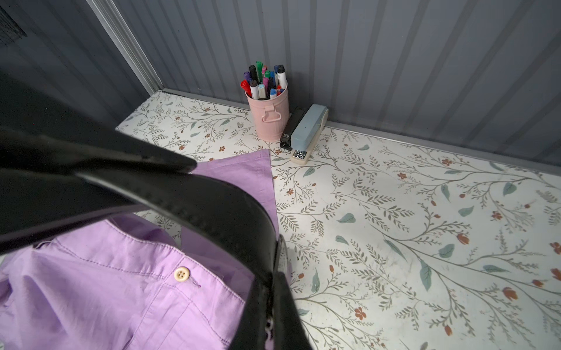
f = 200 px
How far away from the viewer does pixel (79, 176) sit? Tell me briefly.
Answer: Roughly 2.4 inches.
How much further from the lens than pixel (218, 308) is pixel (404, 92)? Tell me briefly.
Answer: Roughly 7.7 inches farther from the camera.
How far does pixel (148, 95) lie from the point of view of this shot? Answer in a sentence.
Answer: I'd estimate 29.2 inches.
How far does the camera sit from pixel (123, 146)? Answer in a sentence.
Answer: Its depth is about 2.8 inches.
